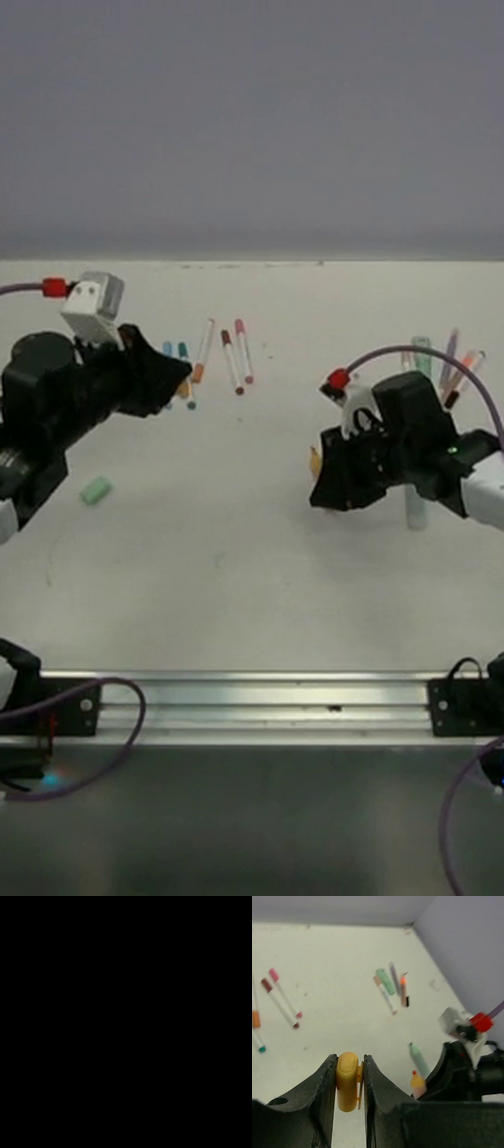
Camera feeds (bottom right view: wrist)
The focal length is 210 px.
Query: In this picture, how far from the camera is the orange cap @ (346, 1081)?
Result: 12.7 centimeters
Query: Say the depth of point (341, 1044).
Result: 43.5 centimeters
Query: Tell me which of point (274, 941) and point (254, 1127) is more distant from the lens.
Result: point (274, 941)
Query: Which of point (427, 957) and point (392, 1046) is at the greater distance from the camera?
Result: point (427, 957)
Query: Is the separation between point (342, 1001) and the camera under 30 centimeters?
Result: nope
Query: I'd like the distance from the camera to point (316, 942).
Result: 52.7 centimeters
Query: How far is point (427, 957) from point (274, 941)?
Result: 53.0 centimeters
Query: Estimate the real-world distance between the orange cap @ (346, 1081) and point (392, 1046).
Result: 38.3 centimeters
